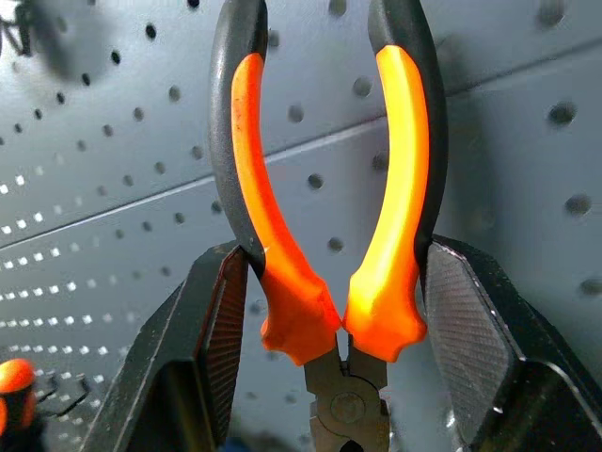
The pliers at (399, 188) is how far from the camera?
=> 8.2 cm.
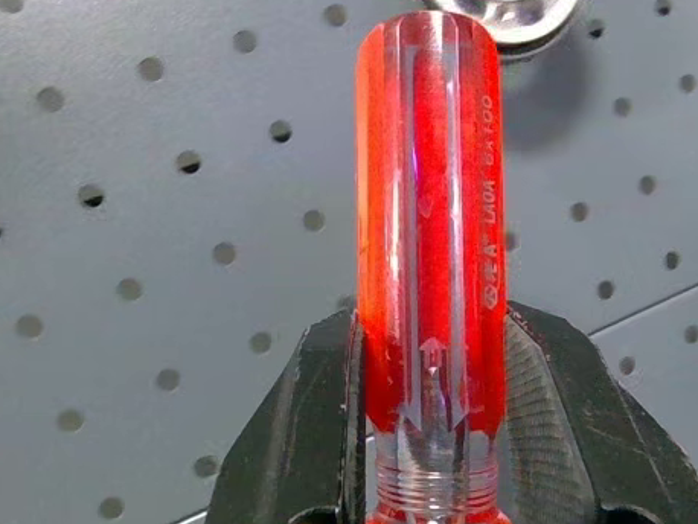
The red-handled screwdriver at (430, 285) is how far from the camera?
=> 8.9 cm.
